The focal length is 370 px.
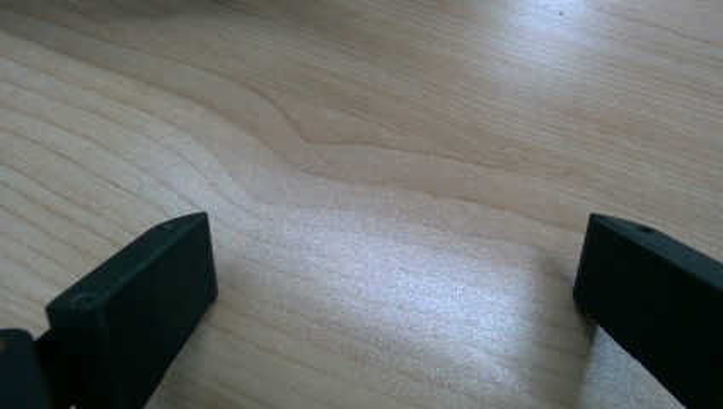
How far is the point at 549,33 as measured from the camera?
7.22 inches

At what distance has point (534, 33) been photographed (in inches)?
7.23

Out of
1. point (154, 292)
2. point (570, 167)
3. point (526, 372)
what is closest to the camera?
point (154, 292)

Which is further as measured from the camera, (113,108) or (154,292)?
(113,108)

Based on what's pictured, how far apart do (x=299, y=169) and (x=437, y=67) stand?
0.271ft

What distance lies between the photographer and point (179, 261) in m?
0.08

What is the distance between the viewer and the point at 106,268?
0.220ft

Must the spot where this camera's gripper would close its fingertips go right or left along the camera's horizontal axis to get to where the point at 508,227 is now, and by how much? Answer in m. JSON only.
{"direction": "right", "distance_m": 0.046}

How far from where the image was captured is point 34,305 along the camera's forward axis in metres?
0.12

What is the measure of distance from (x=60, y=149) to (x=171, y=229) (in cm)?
11.1

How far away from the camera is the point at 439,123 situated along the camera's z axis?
0.16 metres

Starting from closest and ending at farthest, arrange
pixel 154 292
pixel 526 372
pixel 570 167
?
1. pixel 154 292
2. pixel 526 372
3. pixel 570 167

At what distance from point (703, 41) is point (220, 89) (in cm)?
23.3

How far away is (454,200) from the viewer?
14.2 cm

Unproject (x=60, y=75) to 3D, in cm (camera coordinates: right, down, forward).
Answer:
(-13.8, -5.9, 17.0)

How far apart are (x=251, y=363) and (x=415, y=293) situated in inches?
2.25

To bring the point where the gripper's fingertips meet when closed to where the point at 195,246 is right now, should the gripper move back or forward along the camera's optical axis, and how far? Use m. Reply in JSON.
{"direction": "back", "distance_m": 0.028}

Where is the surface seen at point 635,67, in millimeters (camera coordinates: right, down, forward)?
(129, -65, 173)

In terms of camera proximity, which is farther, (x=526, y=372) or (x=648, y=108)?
(x=648, y=108)

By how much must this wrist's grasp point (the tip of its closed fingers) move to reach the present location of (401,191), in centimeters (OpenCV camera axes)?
(0.7, -1.1, 3.1)

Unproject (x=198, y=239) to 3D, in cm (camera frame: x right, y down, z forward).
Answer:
(-3.8, 0.8, 8.6)

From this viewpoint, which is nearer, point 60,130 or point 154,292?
point 154,292

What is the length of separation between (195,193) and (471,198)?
10.6cm

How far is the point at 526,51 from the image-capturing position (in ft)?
0.58

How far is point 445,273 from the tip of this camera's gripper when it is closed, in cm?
3.2

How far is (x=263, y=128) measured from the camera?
0.16 meters

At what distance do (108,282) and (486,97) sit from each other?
0.508ft
